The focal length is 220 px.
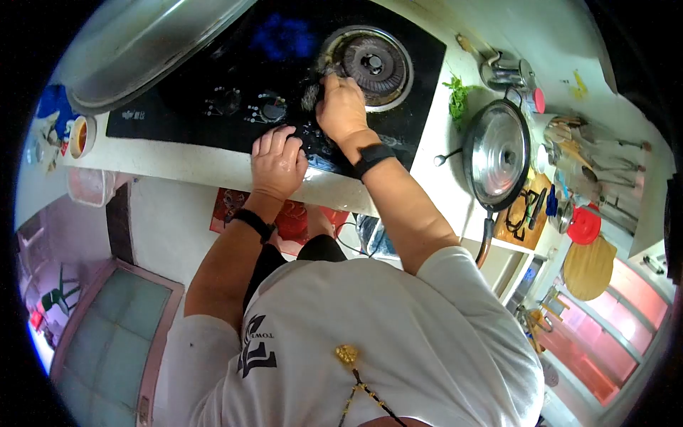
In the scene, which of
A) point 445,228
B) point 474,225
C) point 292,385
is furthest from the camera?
point 474,225

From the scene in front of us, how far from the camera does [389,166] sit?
0.305 metres

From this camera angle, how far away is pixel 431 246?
0.933 feet

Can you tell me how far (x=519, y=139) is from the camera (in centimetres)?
47.3

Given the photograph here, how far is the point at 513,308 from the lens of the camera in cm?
130.0

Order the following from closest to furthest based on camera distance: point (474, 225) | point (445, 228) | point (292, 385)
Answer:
point (292, 385)
point (445, 228)
point (474, 225)

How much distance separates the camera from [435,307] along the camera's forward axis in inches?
7.81

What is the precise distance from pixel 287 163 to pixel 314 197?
0.389 ft

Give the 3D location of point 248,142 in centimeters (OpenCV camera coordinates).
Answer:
(-18.6, -16.1, 35.6)

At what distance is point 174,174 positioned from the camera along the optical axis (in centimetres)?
33.2

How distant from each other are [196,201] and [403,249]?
1.107 m

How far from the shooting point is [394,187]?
0.291 m

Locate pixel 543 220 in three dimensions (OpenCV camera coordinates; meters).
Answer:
(1.015, -0.045, 0.805)

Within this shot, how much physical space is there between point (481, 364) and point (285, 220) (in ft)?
3.845

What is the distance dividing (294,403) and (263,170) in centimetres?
34.7

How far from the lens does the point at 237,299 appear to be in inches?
9.87

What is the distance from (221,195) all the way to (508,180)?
129.9cm

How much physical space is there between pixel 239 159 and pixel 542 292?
2.031m

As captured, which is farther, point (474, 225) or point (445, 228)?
point (474, 225)

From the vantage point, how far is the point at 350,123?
0.315 m

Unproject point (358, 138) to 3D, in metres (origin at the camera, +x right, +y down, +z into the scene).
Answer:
(0.015, -0.140, 0.319)
